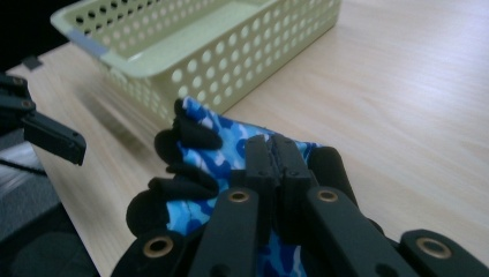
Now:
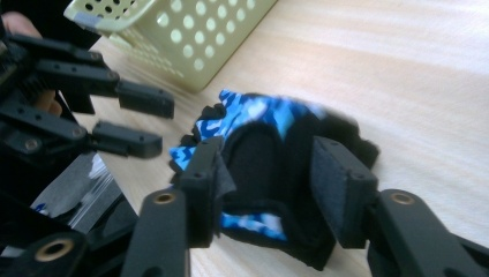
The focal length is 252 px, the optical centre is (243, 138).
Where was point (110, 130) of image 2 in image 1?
moved
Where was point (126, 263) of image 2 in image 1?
on the gripper
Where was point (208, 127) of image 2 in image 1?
hidden
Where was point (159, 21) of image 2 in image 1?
[174, 78]
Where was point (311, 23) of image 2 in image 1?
[297, 108]
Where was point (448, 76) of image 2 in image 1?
[398, 189]
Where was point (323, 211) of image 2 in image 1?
on the gripper
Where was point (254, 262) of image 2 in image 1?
out of view
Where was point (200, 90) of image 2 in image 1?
hidden
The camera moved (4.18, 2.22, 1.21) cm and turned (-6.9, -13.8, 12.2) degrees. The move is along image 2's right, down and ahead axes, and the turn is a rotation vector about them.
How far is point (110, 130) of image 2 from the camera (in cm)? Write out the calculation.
In image 1: it moved, so can't triangulate
Estimated depth ≈ 15.4 cm
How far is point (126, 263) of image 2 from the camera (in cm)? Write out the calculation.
In image 1: it moves with the camera, so can't triangulate
Estimated depth ≈ 4.8 cm
